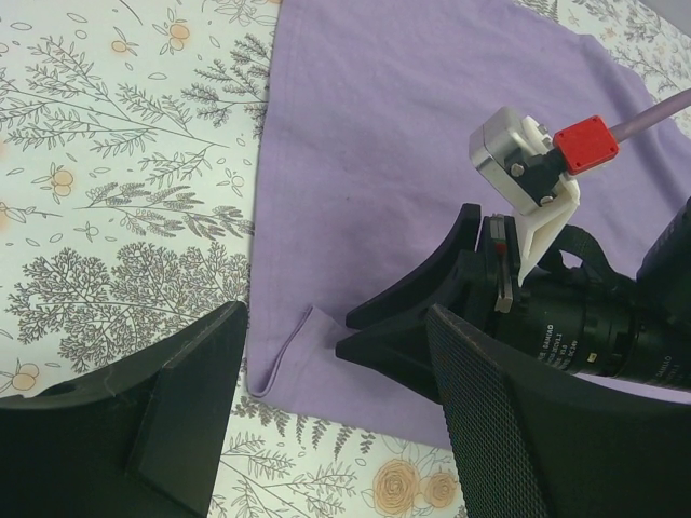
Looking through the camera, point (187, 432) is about 9.6 cm away.
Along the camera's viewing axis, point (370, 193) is 33.7 cm out.
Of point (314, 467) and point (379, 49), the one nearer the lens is point (314, 467).
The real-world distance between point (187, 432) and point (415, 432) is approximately 26.3 cm.
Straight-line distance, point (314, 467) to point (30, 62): 31.9 cm.
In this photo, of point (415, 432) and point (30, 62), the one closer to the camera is point (30, 62).
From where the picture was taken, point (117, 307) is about 25.8 cm away.
